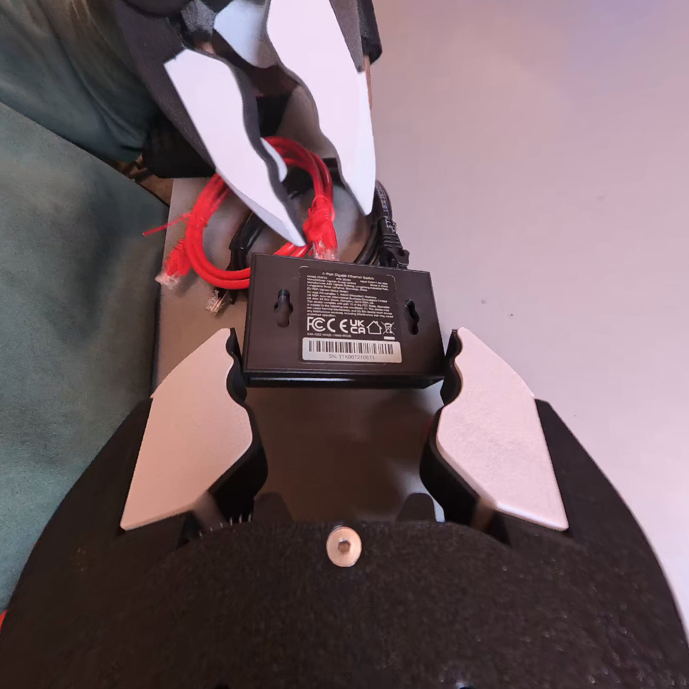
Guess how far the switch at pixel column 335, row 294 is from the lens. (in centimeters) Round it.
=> It's 12 centimeters away.
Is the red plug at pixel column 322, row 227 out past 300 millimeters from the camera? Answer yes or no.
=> no
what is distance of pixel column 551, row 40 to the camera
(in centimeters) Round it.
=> The camera is 17 centimeters from pixel column 551, row 40.
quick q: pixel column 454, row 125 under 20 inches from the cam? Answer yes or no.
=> yes
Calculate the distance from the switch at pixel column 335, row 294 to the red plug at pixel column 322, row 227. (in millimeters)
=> About 60 millimeters.
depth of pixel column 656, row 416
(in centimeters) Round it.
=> Roughly 11 centimeters from the viewpoint.
